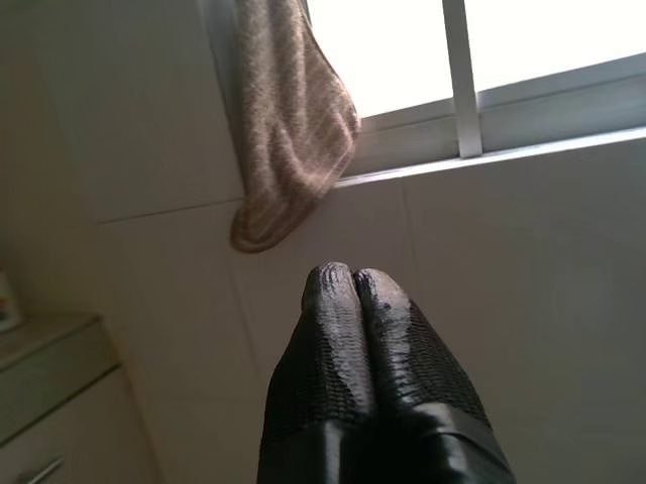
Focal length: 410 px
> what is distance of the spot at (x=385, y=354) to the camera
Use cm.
6.3 cm
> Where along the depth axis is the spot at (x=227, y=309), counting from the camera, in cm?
46.0 cm
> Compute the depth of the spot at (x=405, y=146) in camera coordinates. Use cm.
42.1 cm
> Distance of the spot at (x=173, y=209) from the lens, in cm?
44.5 cm
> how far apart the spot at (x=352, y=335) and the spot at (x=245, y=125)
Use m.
0.322 m
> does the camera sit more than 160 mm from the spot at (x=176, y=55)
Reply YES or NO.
YES
